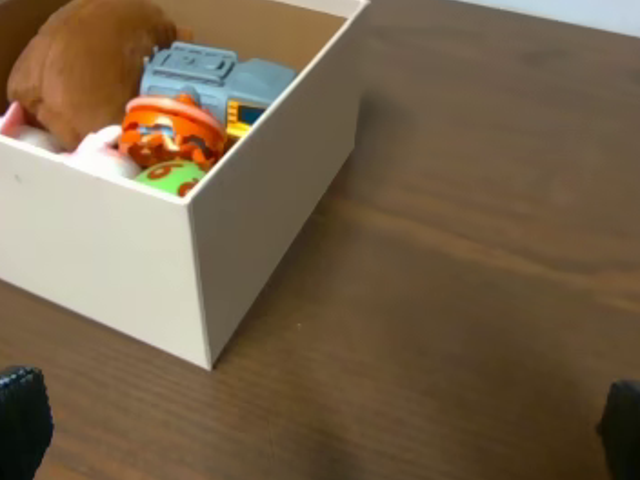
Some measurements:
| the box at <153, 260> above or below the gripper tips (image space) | above |
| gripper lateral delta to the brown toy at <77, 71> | 12.6 centimeters left |
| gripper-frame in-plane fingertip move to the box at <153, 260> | 6.4 centimeters left and 4.1 centimeters down |
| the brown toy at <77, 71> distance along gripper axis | 23.0 centimeters |
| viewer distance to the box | 22.3 centimeters |
